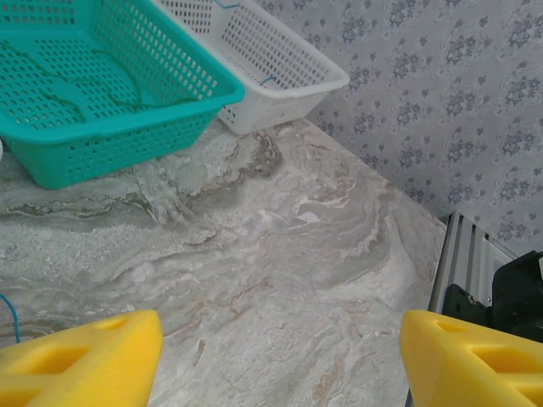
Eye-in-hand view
camera range to point x=355, y=61 (meters): 0.623
camera range to point x=352, y=204 (meters): 0.528
camera range to point x=254, y=147 (meters): 0.518
